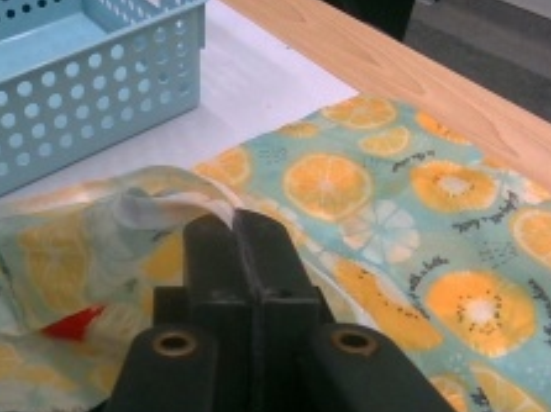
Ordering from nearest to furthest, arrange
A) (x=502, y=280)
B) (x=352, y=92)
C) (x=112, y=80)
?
(x=502, y=280)
(x=112, y=80)
(x=352, y=92)

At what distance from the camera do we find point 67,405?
0.203 metres

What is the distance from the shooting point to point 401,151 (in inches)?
13.88

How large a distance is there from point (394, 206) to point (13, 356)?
0.719 ft

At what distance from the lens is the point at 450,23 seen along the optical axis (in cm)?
173.2

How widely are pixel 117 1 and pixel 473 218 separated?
319 millimetres

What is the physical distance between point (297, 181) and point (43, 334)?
0.576 feet

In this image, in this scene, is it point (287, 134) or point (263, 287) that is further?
point (287, 134)

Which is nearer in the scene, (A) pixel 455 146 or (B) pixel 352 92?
(A) pixel 455 146

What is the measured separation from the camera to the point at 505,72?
1.561m

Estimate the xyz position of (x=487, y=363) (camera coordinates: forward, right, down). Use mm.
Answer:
(258, 94, 72)

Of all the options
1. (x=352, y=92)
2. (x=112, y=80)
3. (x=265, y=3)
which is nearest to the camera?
(x=112, y=80)

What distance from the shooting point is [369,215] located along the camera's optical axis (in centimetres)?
31.9

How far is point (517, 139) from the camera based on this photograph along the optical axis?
1.324 feet

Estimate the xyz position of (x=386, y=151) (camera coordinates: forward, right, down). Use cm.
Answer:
(35.2, 6.7, -3.3)

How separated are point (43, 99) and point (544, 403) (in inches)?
11.47

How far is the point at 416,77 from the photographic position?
453 millimetres

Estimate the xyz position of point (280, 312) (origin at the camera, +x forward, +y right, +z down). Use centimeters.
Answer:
(7.9, 0.0, 1.5)

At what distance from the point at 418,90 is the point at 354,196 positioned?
0.152 meters

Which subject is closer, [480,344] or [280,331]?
[280,331]

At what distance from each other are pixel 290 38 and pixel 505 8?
4.609ft

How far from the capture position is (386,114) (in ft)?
1.235

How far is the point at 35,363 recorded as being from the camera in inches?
8.29
